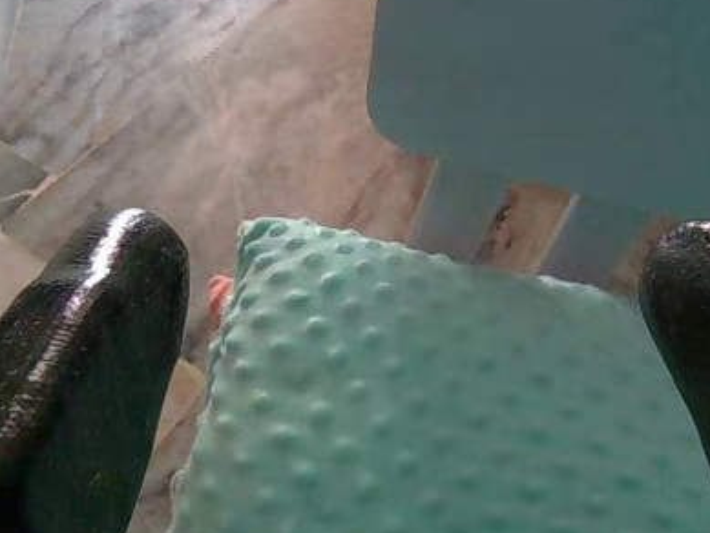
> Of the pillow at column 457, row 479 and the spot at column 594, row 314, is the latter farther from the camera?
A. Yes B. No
A
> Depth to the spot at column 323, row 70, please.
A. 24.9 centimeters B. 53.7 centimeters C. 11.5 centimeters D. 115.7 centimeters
D
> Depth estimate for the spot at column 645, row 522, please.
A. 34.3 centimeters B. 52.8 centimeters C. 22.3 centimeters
A
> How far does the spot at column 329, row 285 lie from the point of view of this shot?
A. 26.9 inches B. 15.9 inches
B
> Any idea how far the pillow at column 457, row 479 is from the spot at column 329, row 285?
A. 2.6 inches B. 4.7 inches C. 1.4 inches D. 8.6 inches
B
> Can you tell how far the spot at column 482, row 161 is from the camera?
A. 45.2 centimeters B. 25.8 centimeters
A
